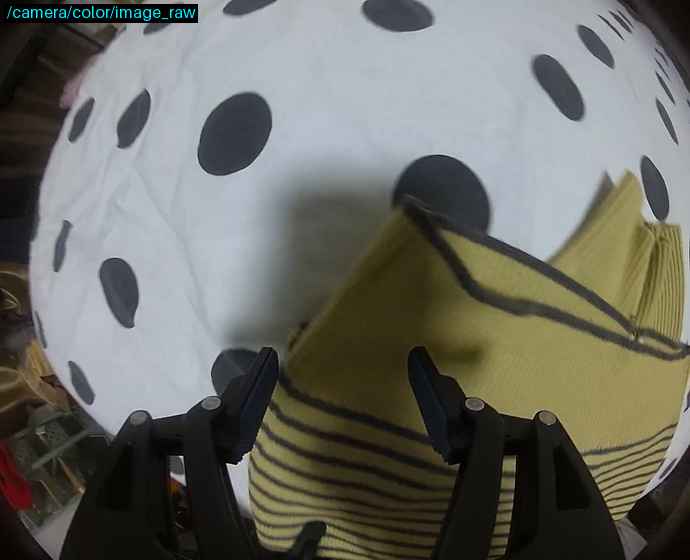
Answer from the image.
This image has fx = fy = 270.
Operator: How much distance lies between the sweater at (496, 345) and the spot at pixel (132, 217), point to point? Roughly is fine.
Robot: 28 centimetres
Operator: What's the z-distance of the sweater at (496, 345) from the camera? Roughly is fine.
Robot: 13 centimetres
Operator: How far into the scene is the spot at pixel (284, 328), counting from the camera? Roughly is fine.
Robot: 15 centimetres
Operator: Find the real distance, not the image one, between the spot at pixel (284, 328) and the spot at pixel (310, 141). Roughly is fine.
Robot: 11 centimetres
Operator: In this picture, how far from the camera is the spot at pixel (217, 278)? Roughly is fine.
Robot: 16 centimetres
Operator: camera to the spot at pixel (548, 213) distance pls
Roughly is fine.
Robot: 12 centimetres
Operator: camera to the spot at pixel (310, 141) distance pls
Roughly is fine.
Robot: 14 centimetres
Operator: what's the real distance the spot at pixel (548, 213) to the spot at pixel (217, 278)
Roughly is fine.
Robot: 21 centimetres
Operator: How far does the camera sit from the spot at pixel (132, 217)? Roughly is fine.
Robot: 16 centimetres
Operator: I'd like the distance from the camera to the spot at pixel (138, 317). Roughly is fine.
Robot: 17 centimetres
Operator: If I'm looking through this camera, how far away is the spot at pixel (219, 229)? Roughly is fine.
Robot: 15 centimetres
